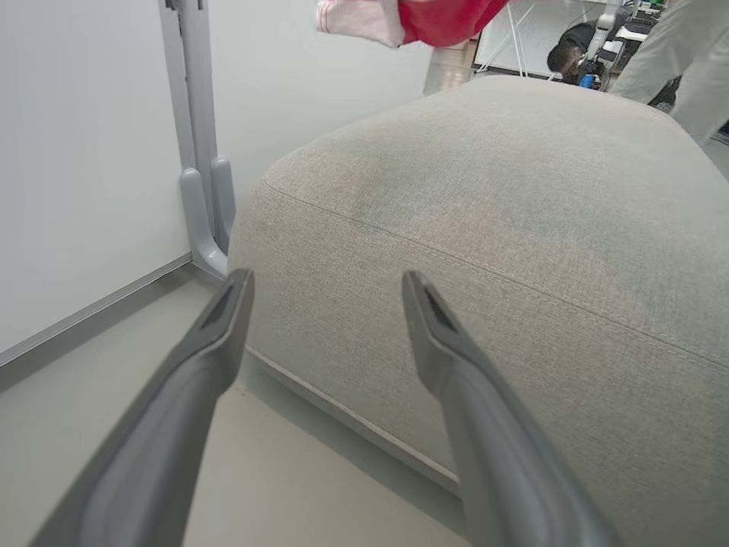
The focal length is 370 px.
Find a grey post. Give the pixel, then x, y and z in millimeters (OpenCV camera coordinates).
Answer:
[198, 152], at (-286, -211, 612)

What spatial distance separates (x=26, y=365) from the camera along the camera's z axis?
1.621ft

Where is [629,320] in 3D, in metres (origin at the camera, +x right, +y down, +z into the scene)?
(0.190, 0.034, 0.282)

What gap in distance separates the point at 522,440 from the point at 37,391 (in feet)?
2.171

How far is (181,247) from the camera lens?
651 mm

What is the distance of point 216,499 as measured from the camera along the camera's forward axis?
1.356ft

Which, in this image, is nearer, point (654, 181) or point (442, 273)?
point (442, 273)

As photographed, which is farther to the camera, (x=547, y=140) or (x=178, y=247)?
(x=178, y=247)

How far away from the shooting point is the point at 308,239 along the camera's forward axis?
360mm

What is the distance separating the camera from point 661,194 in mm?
400

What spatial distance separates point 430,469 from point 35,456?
493 millimetres

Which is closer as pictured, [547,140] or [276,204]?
[276,204]

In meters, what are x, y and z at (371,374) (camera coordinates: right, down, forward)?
(0.007, 0.102, 0.371)

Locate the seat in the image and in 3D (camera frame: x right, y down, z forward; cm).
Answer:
(514, 227), at (12.8, -3.9, 33.4)

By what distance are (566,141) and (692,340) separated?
1.052ft

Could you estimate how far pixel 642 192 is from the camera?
1.294 ft

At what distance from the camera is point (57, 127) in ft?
1.335

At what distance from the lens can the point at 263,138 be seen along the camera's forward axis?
0.734 metres

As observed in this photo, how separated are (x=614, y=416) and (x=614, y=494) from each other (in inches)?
2.93
